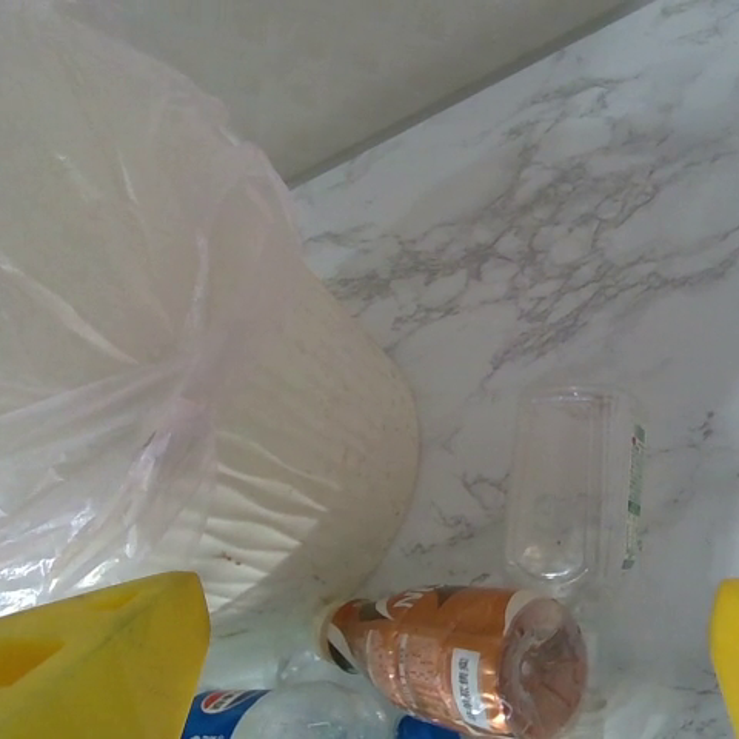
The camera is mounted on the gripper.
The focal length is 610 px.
Question: Suppose wrapping paper unrolled sideways across the frame reached the thin liner near (103, 231) first and the copper-brown bottle near (456, 648) second. Which edge, left or right, did it start at?
Answer: Left.

Question: Looking from the camera, on which side of the thin liner near (103, 231) would you find the copper-brown bottle near (456, 648), left or right?
Answer: Right.

